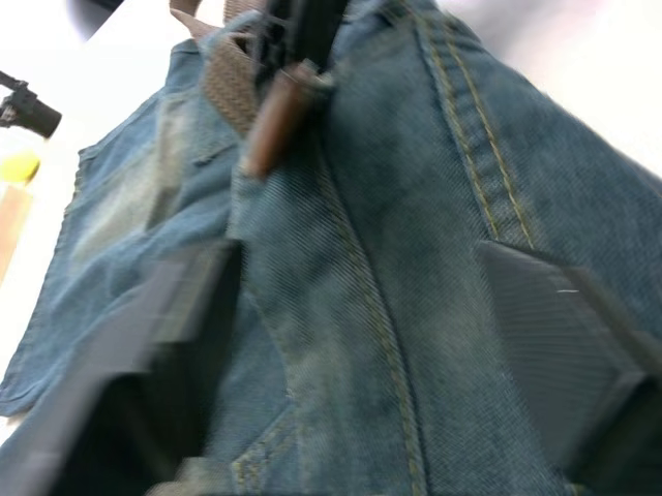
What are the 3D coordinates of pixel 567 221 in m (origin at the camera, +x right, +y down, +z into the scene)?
(0.068, -0.007, 0.115)

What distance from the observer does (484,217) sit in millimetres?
127

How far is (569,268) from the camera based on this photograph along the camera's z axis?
7.4 cm

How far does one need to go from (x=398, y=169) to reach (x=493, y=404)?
0.083 meters

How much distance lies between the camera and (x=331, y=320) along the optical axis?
14.6 centimetres

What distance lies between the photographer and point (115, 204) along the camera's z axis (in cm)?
33.3

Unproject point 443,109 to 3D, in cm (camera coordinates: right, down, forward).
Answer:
(4.1, -5.0, 14.5)

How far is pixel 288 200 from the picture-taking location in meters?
0.168

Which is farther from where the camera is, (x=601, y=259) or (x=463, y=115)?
(x=463, y=115)

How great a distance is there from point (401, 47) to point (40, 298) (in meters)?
0.353

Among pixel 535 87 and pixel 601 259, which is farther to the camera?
pixel 535 87

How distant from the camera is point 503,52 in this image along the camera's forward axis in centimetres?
15.6

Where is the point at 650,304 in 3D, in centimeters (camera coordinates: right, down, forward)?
(8.0, 1.4, 9.9)

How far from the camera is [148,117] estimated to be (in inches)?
14.49

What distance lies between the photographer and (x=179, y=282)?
0.233 ft

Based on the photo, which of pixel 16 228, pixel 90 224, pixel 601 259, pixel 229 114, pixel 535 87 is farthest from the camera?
pixel 16 228

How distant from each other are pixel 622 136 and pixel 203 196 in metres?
0.210

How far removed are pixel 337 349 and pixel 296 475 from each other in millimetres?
44

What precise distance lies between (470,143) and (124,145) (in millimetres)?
345

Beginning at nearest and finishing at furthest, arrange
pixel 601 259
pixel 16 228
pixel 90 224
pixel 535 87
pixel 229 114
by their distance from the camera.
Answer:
pixel 601 259, pixel 535 87, pixel 229 114, pixel 90 224, pixel 16 228

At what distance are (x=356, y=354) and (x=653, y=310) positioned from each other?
8.4 cm

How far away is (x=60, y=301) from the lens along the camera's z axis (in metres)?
0.307

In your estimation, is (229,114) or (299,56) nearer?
(299,56)
